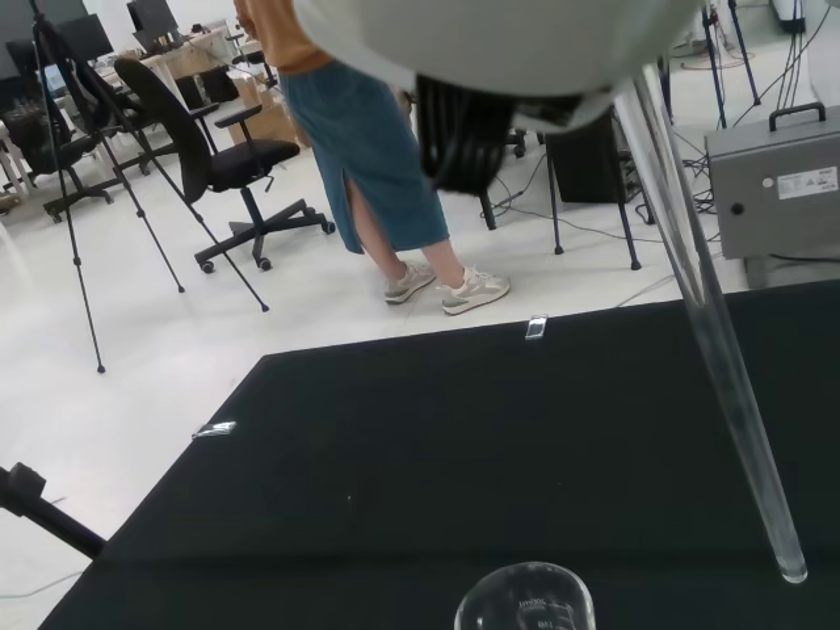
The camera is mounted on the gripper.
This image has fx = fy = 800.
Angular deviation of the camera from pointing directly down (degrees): 64 degrees
